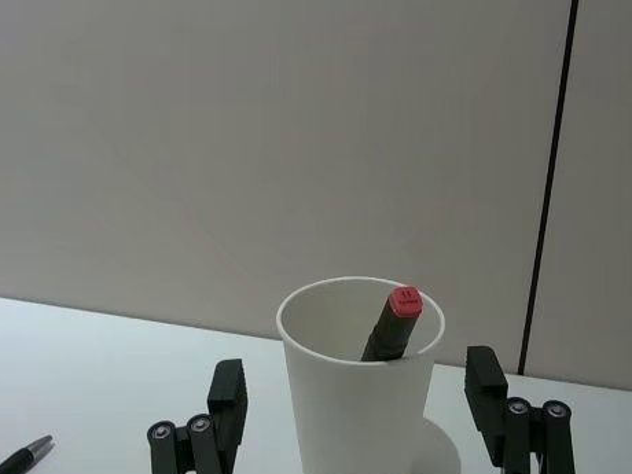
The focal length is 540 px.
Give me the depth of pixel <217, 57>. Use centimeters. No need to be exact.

39 cm

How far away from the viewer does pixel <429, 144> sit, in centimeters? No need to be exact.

37 cm

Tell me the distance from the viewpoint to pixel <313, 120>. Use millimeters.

388 mm

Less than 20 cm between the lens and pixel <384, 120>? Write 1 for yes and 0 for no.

0

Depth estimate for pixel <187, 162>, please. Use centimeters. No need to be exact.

43 cm

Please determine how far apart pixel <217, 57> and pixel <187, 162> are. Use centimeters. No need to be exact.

9 cm

